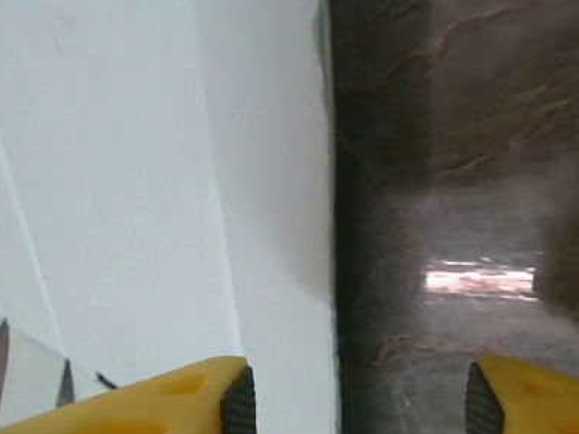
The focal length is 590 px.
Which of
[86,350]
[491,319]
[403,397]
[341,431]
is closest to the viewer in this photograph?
[491,319]

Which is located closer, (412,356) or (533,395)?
(533,395)

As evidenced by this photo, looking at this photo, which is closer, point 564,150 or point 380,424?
point 564,150

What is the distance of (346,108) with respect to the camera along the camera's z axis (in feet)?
0.344

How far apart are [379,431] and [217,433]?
0.073 m

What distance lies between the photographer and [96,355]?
0.220 m

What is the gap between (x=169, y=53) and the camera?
0.127 meters

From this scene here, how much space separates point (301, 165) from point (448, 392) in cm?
5.5

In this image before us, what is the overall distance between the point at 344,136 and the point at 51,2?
3.42 inches

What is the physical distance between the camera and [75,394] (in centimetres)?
24.9

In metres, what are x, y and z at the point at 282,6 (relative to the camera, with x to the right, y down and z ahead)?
(-0.001, -0.038, 0.103)

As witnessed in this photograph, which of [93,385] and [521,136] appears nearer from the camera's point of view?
[521,136]

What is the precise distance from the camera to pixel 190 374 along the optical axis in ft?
0.284

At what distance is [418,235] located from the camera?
107mm

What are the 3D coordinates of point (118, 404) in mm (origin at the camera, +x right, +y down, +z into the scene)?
(-21, 23, 78)

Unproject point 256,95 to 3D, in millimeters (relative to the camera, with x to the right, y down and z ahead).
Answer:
(-6, -24, 117)

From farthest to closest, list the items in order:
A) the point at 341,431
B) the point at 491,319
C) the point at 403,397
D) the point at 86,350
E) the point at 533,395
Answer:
1. the point at 86,350
2. the point at 341,431
3. the point at 403,397
4. the point at 491,319
5. the point at 533,395

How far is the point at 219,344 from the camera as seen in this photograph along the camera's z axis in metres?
0.167

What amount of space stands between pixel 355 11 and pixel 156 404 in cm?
6.6

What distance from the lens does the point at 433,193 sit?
0.101 metres

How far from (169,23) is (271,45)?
0.089ft

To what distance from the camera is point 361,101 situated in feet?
0.335

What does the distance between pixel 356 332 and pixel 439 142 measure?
5.2 cm
